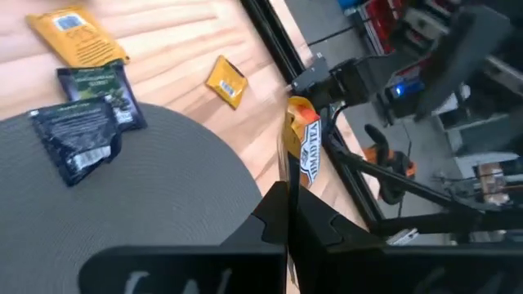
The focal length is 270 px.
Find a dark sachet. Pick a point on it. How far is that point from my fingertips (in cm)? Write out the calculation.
Where the fingertips would meet: pixel (288, 195), depth ≈ 11.0 cm
Dark sachet: pixel (75, 126), depth ≈ 24.3 cm
Forward = object depth - fingertip depth = 24.3 - 11.0 = 13.3 cm
Right of the fingertips ≈ -18.5 cm
Down from the fingertips ≈ -4.1 cm
Distance = √(forward² + right² + down²) = √(13.3² + (-18.5)² + (-4.1)²) = 23.2 cm
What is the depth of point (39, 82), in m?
0.246
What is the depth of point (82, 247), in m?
0.234
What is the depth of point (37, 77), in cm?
24.6
